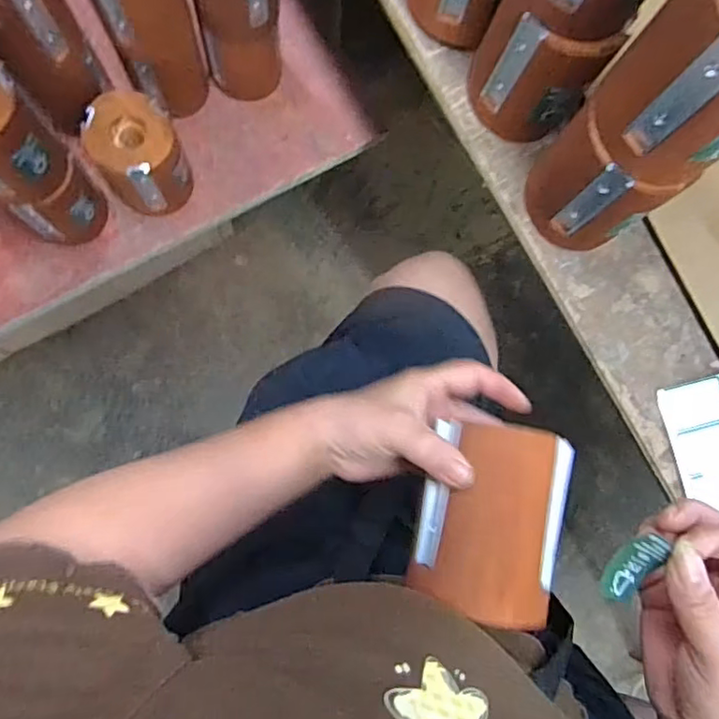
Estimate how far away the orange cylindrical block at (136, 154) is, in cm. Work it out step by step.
Opposite edges: (92, 102), (186, 204)
True span ≈ 13.4 cm
Span in pixels = sqrt((186 - 92)^2 + (204 - 102)^2) = 139 px
Focal length ≈ 580 px
Distance from the camera = focal length * true span / span in pixels = 580 * 13.4 / 139 = 55.9 cm
